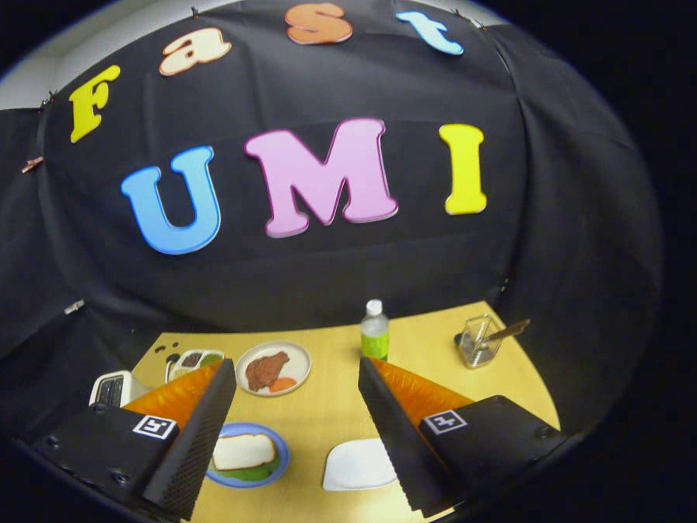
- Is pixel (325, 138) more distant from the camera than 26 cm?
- yes
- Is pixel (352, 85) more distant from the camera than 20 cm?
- yes
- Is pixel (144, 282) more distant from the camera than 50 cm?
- yes
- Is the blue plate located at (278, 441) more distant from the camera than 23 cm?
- yes
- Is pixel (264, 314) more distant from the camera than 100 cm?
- no
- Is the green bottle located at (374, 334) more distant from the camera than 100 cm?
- no
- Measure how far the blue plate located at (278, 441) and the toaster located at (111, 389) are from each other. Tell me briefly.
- Looks like 40.1 cm.
